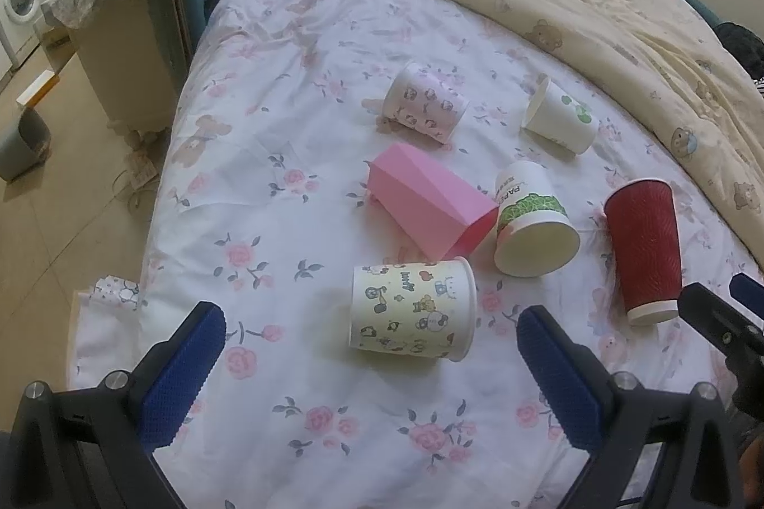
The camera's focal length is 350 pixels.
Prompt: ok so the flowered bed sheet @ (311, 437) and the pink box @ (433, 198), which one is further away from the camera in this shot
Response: That would be the pink box.

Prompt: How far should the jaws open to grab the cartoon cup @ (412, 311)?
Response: Looks like 7.2 cm.

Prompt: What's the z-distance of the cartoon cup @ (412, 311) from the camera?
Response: 18.6 cm or so.

